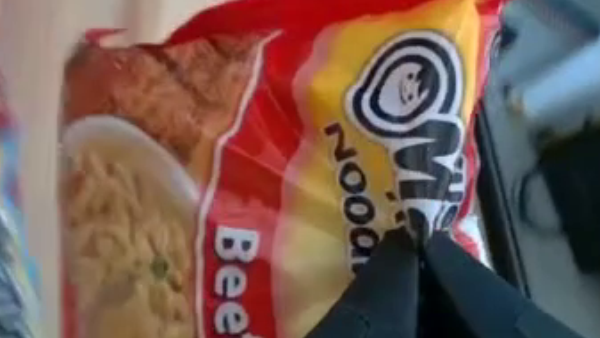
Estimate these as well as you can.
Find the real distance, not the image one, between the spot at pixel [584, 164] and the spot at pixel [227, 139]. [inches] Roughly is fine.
around 95 in
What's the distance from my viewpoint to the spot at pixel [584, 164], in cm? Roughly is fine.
around 223 cm
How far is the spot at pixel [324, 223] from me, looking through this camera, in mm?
around 114 mm
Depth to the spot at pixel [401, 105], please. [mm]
around 108 mm
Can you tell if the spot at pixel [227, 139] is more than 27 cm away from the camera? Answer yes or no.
no
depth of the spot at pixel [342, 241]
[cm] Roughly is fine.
around 11 cm
